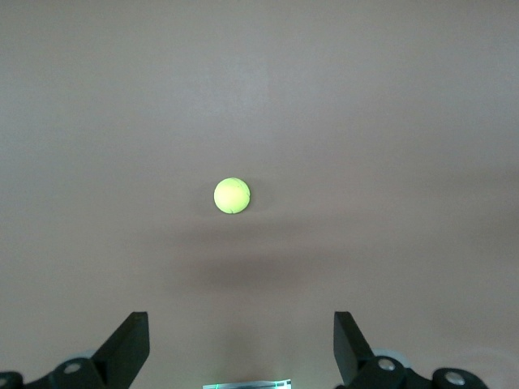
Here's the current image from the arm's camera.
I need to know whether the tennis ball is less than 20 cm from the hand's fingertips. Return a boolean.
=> false
